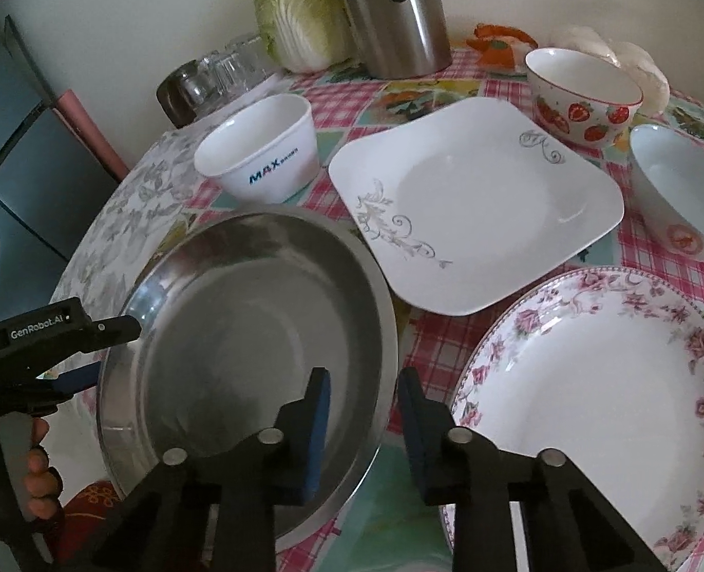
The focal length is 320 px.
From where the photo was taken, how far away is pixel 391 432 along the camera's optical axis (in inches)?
5.74

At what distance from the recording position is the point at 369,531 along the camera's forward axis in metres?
0.120

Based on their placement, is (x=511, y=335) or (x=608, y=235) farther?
(x=608, y=235)

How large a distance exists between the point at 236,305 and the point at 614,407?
245mm

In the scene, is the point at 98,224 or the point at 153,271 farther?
the point at 98,224

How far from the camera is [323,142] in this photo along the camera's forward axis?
0.296 metres

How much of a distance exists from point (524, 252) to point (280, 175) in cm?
18.6

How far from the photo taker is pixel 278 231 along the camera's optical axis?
0.693ft

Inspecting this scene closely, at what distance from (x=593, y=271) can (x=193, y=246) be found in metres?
0.274

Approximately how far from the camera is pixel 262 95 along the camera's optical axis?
0.441m

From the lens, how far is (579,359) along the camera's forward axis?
0.419ft

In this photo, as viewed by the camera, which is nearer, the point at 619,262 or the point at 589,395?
the point at 589,395

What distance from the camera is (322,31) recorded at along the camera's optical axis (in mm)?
337

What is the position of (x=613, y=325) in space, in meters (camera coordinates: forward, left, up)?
(0.126, -0.141, -0.020)

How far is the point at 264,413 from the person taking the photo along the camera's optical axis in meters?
0.168

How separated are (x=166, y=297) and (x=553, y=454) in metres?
0.275

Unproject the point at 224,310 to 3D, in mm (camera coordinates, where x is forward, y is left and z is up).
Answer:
(216, 93, -18)

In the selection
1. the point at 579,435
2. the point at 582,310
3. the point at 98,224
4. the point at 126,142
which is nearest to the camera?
the point at 579,435

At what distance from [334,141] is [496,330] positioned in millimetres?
244

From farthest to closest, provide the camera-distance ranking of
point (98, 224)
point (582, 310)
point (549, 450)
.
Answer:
point (98, 224), point (582, 310), point (549, 450)

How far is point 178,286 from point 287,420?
0.661 ft

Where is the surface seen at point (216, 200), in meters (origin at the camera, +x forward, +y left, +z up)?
(0.304, 0.144, 0.091)

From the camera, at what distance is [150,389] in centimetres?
20.0
